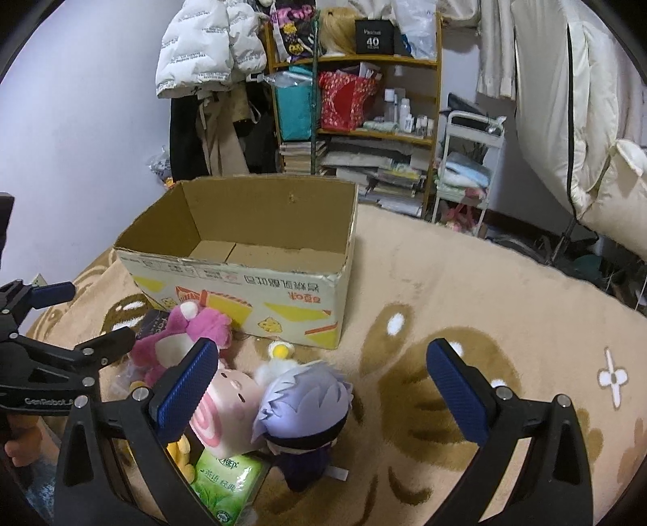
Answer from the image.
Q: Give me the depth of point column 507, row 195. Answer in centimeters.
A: 97.1
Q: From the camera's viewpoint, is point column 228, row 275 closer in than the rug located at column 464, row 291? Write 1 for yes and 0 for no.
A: 1
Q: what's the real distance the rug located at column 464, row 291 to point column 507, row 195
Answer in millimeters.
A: 1096
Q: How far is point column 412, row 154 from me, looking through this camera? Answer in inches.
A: 36.4
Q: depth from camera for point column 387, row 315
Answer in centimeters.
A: 26.9
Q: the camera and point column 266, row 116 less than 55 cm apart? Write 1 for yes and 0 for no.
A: 0
